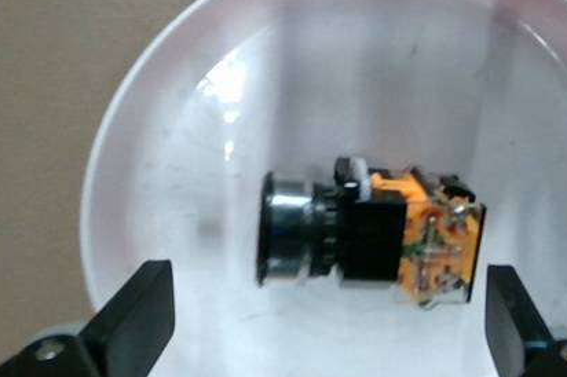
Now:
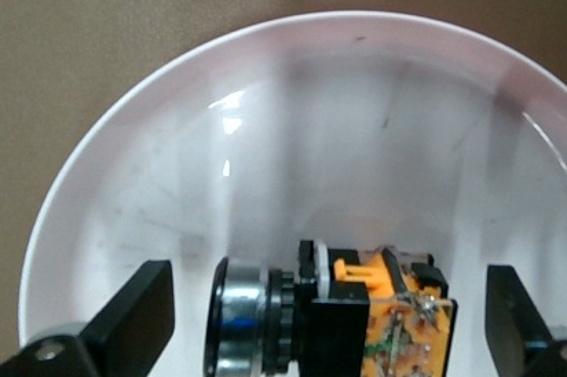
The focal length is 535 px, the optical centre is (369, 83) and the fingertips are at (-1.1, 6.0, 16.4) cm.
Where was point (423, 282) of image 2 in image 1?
[451, 193]
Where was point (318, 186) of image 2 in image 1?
[353, 109]
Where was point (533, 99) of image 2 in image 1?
[546, 22]
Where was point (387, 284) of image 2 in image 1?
[420, 192]
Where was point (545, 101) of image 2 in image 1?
[558, 23]
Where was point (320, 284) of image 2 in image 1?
[361, 188]
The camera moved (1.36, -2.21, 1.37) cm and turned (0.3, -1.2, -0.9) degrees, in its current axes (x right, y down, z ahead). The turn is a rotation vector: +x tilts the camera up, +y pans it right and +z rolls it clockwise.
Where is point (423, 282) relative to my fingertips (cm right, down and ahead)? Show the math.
Match in image 1: (451, 193)
Lens distortion: small
Corrected for the turn = (451, 193) rotated by (-0.3, 1.2, 0.9) degrees = (461, 198)
Parallax in y = 198 - 282 = -84 px
Pixels from centre = 198 - 83 = 115 px
Depth = (focal length · move down - pixels from centre · move ahead) / parallax = (535 · (-2.21) - 115 · 1.37) / (-84) = (-1182.35 - 157.55) / (-84) = -1339.9 / (-84) = 16.0 cm
Right of the camera = (x - centre x) · depth / focal length = (423 - 369) · 16.0 / 535 = 1.6 cm
Down from the camera = (y - centre y) · depth / focal length = (282 - 83) · 16.0 / 535 = 6.0 cm
From the fingertips = (right, down, depth) - fingertips = (1.6, 6.0, 16.0) - (-1.1, 6.0, 16.4) = (2.7, 0.0, -0.4) cm
Between the fingers? maybe
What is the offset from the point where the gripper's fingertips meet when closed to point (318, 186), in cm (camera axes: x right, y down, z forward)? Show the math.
Match in image 1: (353, 109)
Lens distortion: small
Corrected for the turn = (353, 109) rotated by (-0.3, 1.2, 0.9) degrees = (364, 112)
Parallax in y = 112 - 186 = -74 px
Pixels from centre = 112 - 83 = 29 px
Depth = (focal length · move down - pixels from centre · move ahead) / parallax = (535 · (-2.21) - 29 · 1.37) / (-74) = (-1182.35 - 39.73) / (-74) = -1222.08 / (-74) = 16.5 cm
Right of the camera = (x - centre x) · depth / focal length = (318 - 369) · 16.5 / 535 = -1.6 cm
Down from the camera = (y - centre y) · depth / focal length = (186 - 83) · 16.5 / 535 = 3.2 cm
From the fingertips = (right, down, depth) - fingertips = (-1.6, 3.2, 16.5) - (-1.1, 6.0, 16.4) = (-0.5, -2.8, 0.1) cm
Between the fingers? no
